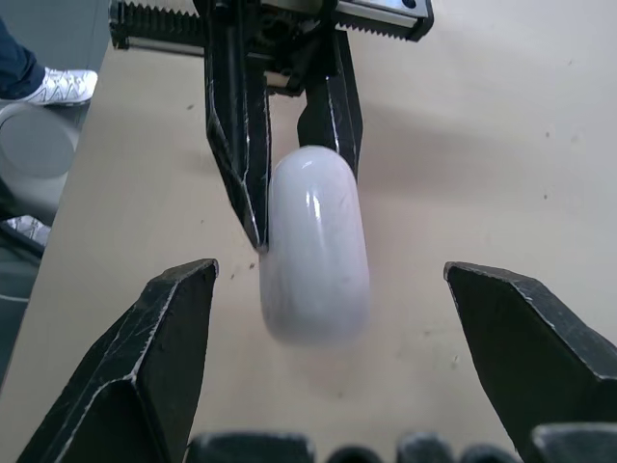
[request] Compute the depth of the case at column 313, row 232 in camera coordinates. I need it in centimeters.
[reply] 9.0 cm.
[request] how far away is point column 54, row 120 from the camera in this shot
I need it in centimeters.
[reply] 32.7 cm.
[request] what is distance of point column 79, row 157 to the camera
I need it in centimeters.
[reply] 17.5 cm.
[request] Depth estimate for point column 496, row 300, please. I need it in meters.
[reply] 0.080 m.
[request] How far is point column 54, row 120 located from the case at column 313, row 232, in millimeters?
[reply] 342 mm.
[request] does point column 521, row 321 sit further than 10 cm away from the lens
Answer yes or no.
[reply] No.
